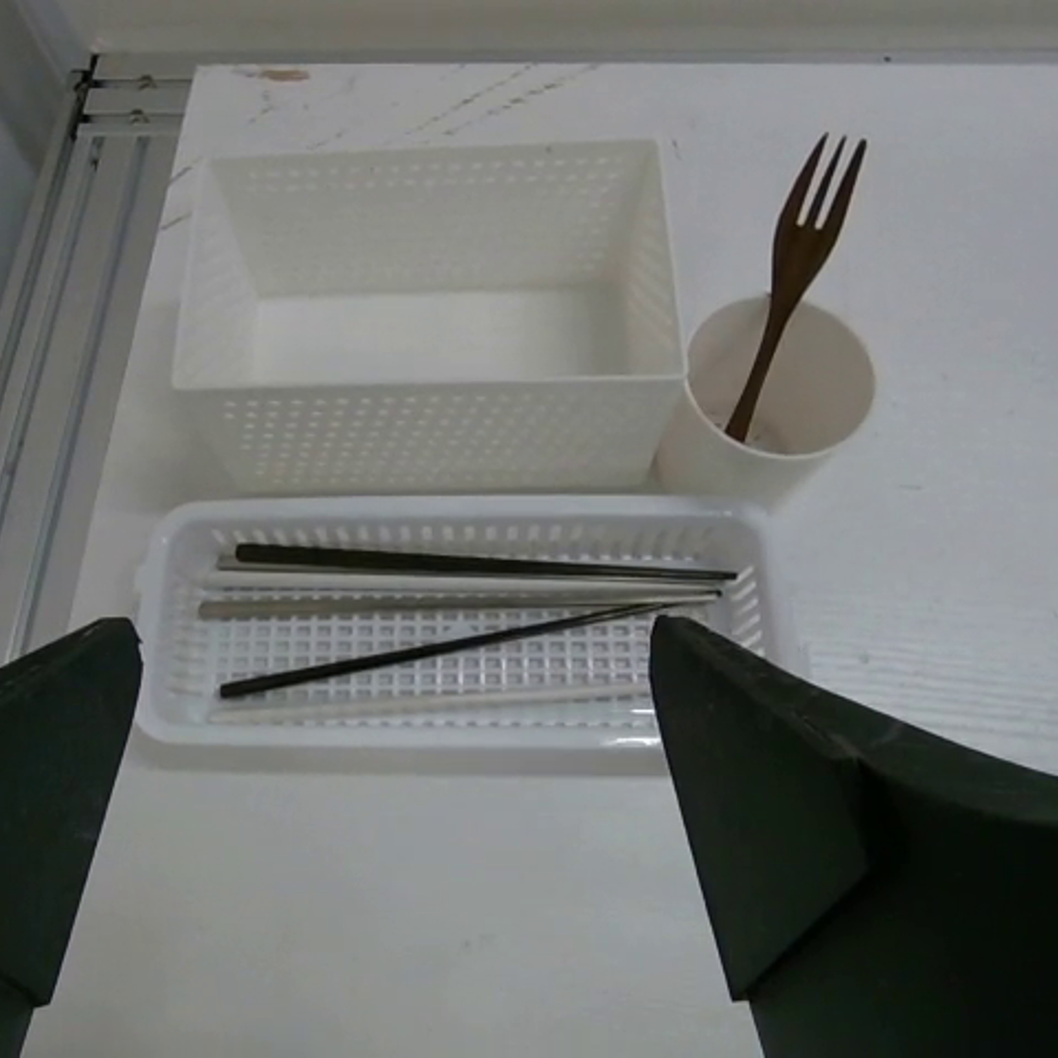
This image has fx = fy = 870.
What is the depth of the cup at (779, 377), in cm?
35.6
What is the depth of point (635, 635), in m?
0.384
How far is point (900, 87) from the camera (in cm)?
49.3
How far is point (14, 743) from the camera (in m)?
0.106
